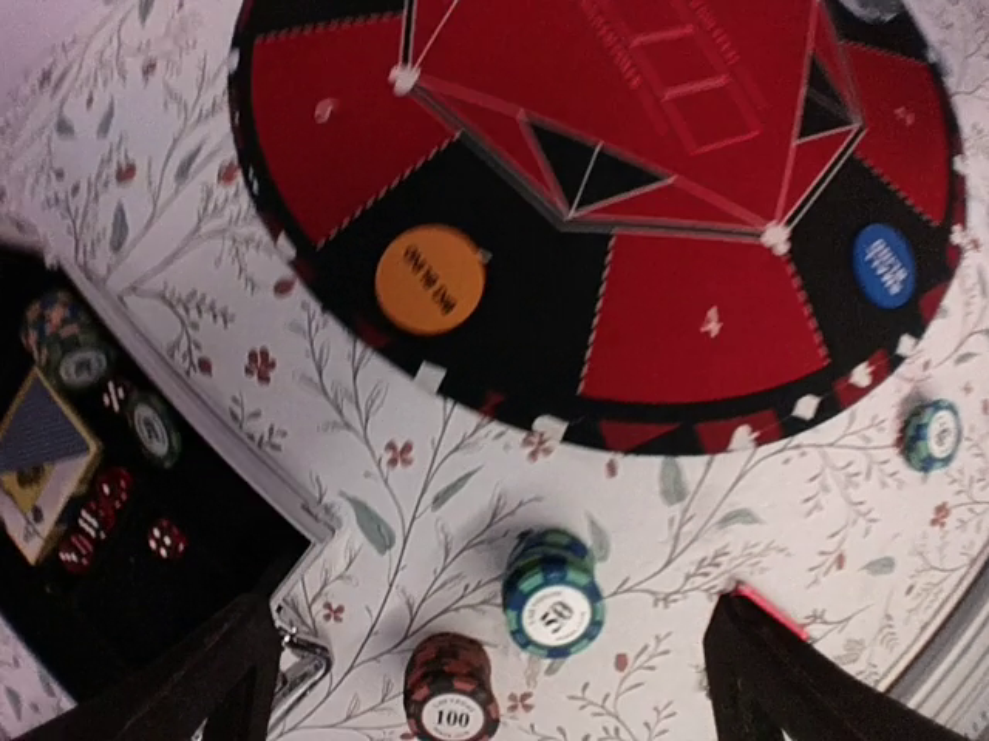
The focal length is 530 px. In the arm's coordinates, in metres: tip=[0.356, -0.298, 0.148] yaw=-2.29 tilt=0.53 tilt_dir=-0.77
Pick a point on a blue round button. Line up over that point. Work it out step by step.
Blue round button: at (884, 255)
Going straight down, the gripper lands at: (485, 504)
Error right in the picture ~ 0.225 m
Error up in the picture ~ 0.123 m
Picture right, in the arm's axes = (cos(yaw), sin(yaw)) = (cos(-2.29), sin(-2.29)) = (-0.659, -0.752)
Picture up, in the arm's axes = (-sin(yaw), cos(yaw)) = (0.752, -0.659)
Move = error right * picture right + error up * picture up = 0.225 * (-0.659, -0.752) + 0.123 * (0.752, -0.659) = (-0.056, -0.250) m
Goal = tip + move = (0.356, -0.298) + (-0.056, -0.250) = (0.300, -0.548) m
Length of the move = sqrt((-0.056)**2 + (-0.250)**2) = 0.256 m
Lined up already (within 0.02 m)? 0.256 >= 0.02, so no
